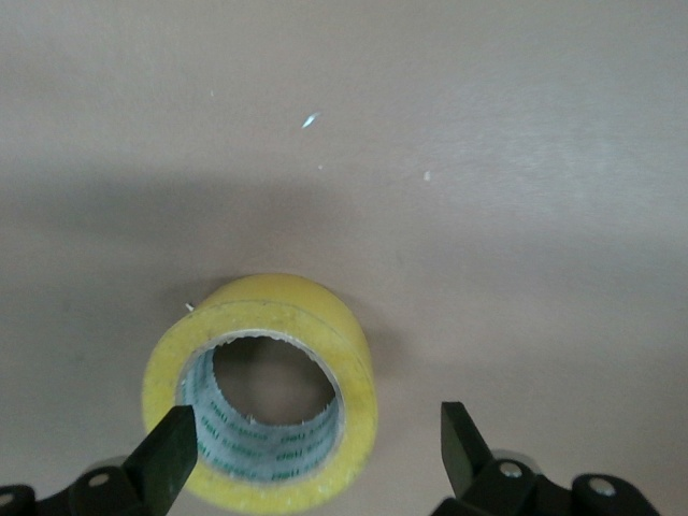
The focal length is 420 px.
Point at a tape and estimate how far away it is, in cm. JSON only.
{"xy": [318, 468], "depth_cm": 18.5}
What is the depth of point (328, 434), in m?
0.196
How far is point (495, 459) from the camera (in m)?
0.111
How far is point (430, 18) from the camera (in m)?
0.188
